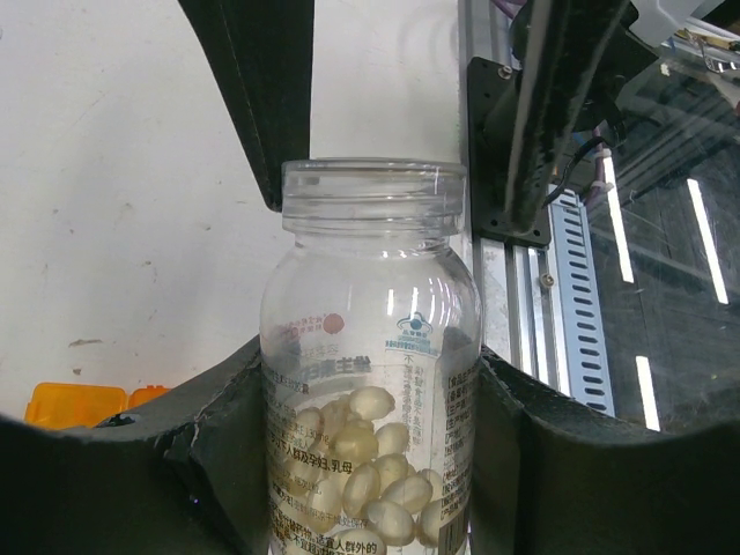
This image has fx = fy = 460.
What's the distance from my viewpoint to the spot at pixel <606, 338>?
about 14.3 in

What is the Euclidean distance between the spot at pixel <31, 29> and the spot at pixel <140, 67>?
about 2.8 in

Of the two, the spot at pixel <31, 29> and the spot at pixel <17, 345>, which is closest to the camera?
the spot at pixel <17, 345>

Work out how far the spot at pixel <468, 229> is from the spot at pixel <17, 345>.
about 12.0 in

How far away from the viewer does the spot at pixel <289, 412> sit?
about 3.7 in

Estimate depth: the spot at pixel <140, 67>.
about 12.9 in

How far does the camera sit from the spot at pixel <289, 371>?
about 3.7 in

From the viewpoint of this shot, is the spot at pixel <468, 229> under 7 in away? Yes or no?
no

